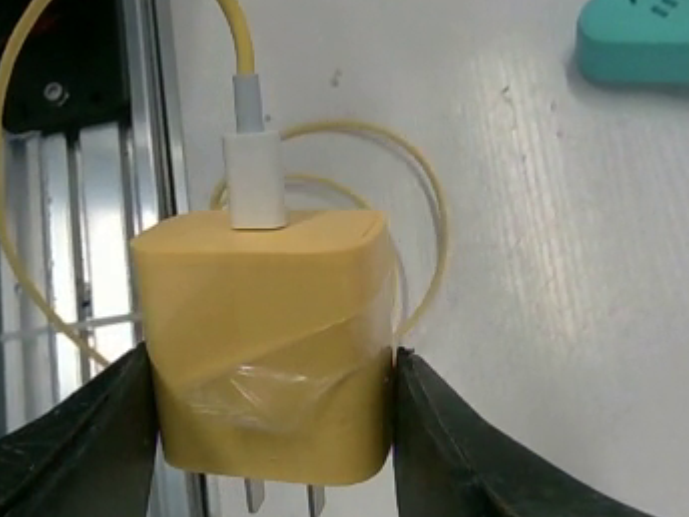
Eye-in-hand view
The direct distance between the yellow plug at (257, 319) and the point at (241, 355) works out to 0.3 in.
The depth at the point at (331, 233) is 5.1 in.
For the point at (109, 493) versus the point at (321, 415), the deeper object is the point at (321, 415).
Taking depth into account, the point at (503, 347) and the point at (109, 493) are 10.8 in apart.
